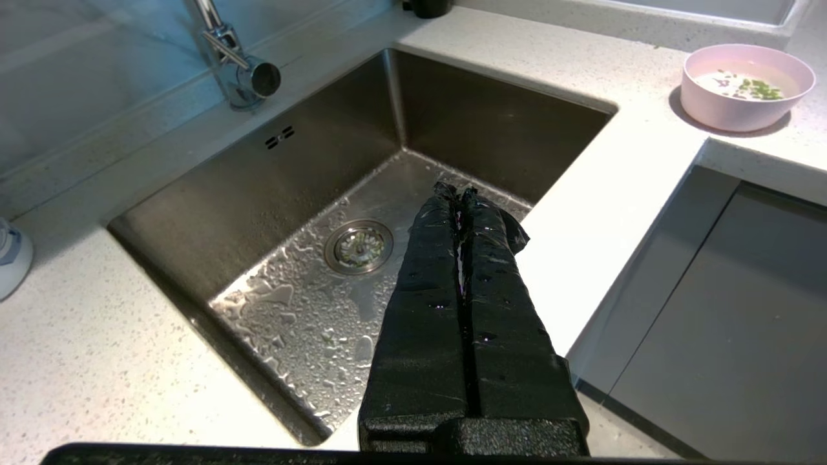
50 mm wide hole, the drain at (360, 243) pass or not No
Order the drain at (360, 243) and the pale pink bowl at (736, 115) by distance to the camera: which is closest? The pale pink bowl, it seems.
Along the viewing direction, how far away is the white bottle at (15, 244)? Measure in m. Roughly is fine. 0.43 m.
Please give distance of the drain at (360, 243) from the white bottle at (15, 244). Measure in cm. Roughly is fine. Looks like 43 cm.
